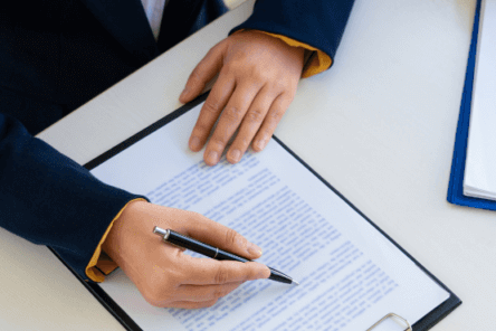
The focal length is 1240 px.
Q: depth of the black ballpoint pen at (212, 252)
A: 39.2 inches
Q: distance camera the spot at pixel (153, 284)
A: 38.9 inches
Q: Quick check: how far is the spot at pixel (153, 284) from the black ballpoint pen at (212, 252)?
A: 2.1 inches
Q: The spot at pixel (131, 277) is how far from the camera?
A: 39.8 inches
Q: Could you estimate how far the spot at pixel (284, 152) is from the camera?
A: 43.9 inches
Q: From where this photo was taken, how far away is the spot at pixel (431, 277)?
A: 40.5 inches
